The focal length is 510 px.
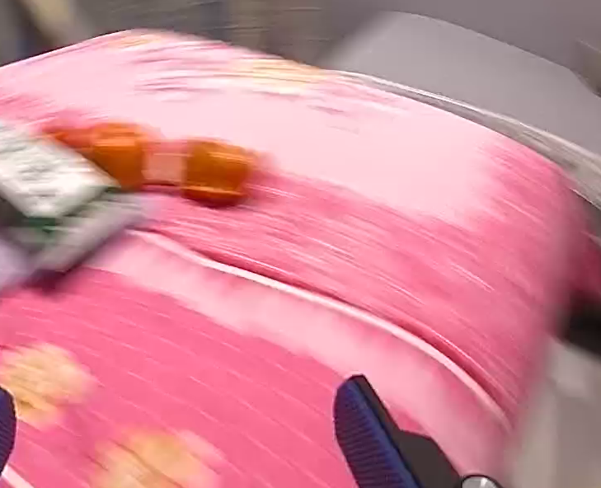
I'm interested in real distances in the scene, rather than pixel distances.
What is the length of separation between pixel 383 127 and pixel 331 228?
0.670 feet

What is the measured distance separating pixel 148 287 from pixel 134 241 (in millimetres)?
50

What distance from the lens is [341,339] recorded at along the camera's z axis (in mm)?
273

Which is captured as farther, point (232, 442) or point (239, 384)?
point (239, 384)

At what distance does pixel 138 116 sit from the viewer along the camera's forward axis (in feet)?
1.62

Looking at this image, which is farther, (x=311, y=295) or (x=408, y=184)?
(x=408, y=184)

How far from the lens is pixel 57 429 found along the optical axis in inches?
7.96

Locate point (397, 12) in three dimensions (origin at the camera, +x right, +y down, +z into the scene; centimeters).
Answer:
(40.9, -86.2, 176.7)

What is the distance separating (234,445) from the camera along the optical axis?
0.689 ft

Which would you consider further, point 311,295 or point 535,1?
point 535,1

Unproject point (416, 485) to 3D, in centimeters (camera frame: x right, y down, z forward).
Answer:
(2.2, 4.1, 8.0)

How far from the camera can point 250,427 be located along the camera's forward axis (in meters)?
0.22

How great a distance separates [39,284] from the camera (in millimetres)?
283

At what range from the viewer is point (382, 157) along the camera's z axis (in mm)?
463

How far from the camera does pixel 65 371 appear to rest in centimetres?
23.2

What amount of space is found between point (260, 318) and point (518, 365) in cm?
18.1

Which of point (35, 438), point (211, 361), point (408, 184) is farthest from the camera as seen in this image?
point (408, 184)

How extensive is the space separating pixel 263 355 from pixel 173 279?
0.277 feet

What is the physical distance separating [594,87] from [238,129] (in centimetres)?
152.0

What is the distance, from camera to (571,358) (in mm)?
1104

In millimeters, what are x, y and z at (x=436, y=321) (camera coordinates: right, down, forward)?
(84, 45, 298)

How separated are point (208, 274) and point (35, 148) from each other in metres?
0.15

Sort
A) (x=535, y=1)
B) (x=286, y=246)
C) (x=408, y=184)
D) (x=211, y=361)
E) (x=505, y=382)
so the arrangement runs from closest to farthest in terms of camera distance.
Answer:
(x=211, y=361) → (x=505, y=382) → (x=286, y=246) → (x=408, y=184) → (x=535, y=1)
